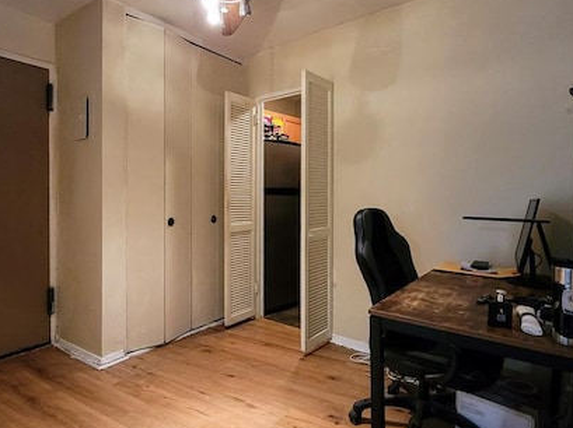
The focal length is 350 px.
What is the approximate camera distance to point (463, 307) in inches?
55.1

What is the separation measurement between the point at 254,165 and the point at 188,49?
3.87 ft

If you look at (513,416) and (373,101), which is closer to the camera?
(513,416)

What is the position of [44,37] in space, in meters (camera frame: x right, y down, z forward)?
(-1.90, -1.39, 2.63)

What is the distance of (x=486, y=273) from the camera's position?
1.98m

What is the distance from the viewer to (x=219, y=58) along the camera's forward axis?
10.6 feet

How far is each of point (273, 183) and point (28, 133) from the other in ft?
7.17

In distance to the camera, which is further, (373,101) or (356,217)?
(373,101)

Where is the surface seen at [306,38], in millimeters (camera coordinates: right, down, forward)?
(164, -1534, 2993)

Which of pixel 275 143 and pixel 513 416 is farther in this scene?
pixel 275 143

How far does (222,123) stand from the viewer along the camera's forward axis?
3301mm

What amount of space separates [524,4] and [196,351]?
3209mm

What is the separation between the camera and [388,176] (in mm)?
2617

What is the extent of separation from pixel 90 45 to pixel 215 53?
111 centimetres

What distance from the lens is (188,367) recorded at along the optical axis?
2486 millimetres

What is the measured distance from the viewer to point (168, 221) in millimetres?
2853

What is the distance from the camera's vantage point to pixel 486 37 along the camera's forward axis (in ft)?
7.28

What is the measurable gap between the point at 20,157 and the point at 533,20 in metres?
3.55

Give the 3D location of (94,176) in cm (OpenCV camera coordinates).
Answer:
(-137, -27, 244)

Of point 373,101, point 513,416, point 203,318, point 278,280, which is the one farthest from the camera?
point 278,280

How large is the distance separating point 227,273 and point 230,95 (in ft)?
5.26

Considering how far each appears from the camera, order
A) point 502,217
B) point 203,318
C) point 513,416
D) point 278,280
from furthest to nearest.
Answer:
point 278,280, point 203,318, point 502,217, point 513,416

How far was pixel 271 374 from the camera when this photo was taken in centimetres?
239
